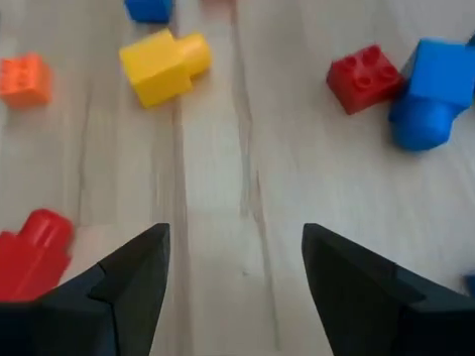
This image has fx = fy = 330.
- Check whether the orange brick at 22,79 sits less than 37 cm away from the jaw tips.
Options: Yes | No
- Yes
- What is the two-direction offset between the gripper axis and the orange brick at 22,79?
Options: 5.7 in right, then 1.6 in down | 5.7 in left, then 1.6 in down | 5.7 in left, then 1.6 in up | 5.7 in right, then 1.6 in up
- 5.7 in left, then 1.6 in up
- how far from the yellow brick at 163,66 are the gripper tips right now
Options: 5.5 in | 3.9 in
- 5.5 in
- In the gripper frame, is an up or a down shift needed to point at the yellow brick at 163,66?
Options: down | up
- up
